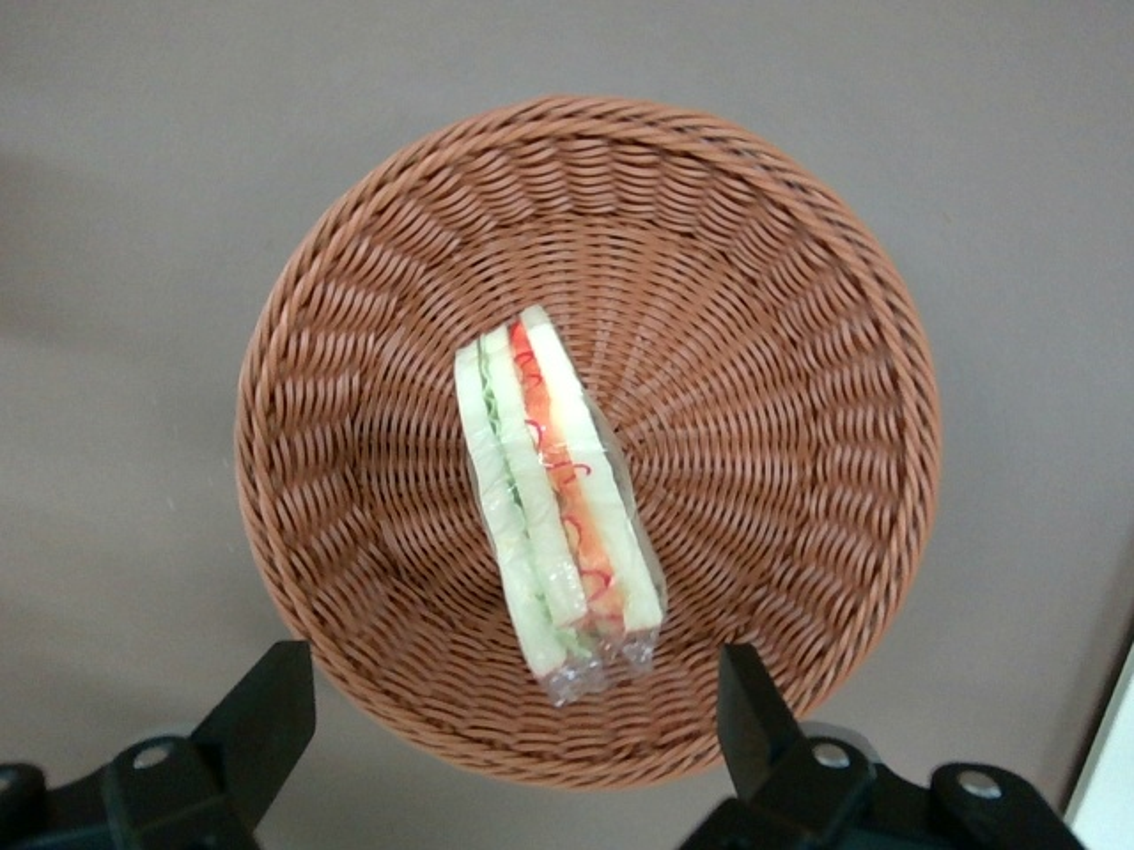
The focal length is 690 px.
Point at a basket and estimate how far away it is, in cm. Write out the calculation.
Pixel: (737, 323)
Endpoints: (236, 442), (938, 442)
Size in pixels = 938 - 236 = 702 px
Real size ≈ 28.9 cm
Distance from the camera = focal length * real size / size in pixels = 690 * 28.9 / 702 = 28.4 cm
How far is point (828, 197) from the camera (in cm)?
26.5
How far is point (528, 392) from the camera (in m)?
0.271
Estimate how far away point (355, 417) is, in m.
0.327
